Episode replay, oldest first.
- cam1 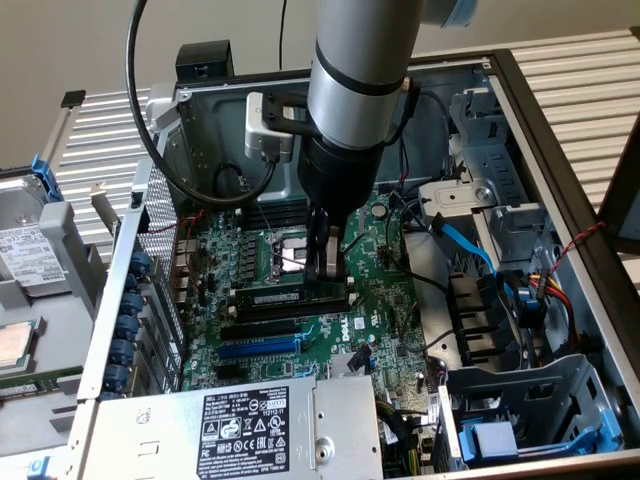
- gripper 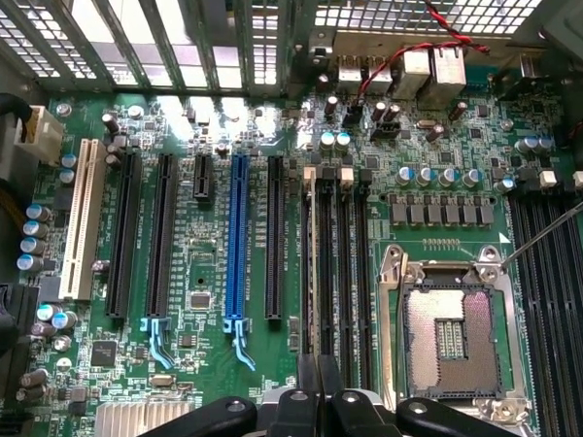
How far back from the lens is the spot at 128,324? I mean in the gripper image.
Roughly 19.8 cm.

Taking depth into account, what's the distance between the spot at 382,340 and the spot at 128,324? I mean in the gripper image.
Roughly 13.4 cm.

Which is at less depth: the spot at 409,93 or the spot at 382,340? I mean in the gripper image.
The spot at 382,340.

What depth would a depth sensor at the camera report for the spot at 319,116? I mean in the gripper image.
Roughly 23.6 cm.

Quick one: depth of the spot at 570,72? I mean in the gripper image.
Roughly 23.2 cm.

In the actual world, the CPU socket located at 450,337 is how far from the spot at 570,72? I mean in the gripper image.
Roughly 17.6 cm.

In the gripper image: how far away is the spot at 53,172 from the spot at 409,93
Roughly 21.4 cm.

